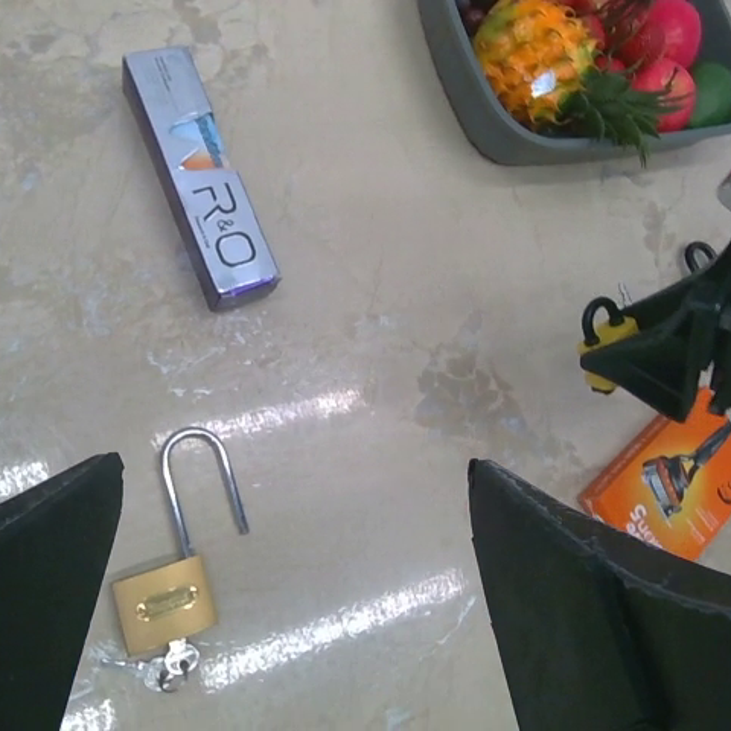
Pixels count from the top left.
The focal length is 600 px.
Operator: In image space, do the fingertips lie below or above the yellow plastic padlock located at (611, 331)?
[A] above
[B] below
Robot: B
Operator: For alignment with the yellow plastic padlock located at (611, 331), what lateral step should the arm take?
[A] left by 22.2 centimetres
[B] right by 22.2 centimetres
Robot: B
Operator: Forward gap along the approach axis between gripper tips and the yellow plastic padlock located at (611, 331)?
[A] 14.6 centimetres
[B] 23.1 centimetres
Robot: B
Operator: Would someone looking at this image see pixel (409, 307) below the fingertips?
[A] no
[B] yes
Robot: A
